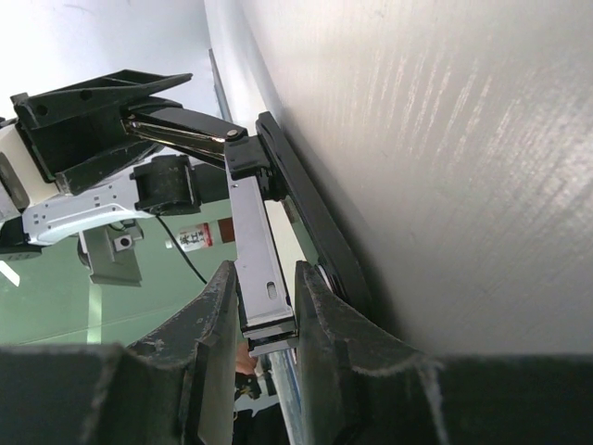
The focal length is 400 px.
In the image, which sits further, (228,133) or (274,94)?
(228,133)

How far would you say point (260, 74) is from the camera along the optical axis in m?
0.258

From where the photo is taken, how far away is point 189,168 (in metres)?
0.599

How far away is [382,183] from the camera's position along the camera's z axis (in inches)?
4.17

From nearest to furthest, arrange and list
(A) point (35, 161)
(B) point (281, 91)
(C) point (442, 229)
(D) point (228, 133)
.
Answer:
(C) point (442, 229) → (B) point (281, 91) → (D) point (228, 133) → (A) point (35, 161)

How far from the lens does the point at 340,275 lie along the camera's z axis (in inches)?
5.28

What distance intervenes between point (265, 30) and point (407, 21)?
0.507ft

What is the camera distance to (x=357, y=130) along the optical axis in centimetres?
11.5

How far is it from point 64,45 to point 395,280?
79.0cm

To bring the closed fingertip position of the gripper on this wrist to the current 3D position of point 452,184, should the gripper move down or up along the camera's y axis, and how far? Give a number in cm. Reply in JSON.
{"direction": "up", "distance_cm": 2.4}

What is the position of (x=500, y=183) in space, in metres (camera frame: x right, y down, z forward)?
(0.031, -0.006, 0.062)

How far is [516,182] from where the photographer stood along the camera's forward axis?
0.059 metres

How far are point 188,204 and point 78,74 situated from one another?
38.2 cm

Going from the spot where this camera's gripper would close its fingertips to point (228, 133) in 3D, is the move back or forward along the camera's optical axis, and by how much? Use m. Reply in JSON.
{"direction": "forward", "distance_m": 0.101}

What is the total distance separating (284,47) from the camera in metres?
0.178

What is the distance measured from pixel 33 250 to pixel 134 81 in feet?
1.368

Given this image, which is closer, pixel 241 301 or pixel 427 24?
pixel 427 24

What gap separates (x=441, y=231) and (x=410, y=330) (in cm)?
3.8

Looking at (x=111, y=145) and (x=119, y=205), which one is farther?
(x=119, y=205)

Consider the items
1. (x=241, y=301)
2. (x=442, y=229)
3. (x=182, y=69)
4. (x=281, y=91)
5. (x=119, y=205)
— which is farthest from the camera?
(x=182, y=69)

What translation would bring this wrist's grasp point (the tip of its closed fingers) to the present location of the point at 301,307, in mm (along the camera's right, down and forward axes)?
(12, 9, -25)

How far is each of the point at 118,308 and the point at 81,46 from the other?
4.613 ft

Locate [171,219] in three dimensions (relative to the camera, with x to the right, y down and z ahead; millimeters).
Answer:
(-376, -10, 1179)

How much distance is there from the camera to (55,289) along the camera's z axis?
170.5 cm

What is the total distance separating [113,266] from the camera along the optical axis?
1.064 meters

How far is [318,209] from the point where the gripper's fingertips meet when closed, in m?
0.032

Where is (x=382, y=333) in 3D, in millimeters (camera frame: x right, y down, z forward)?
(18, 23, 83)
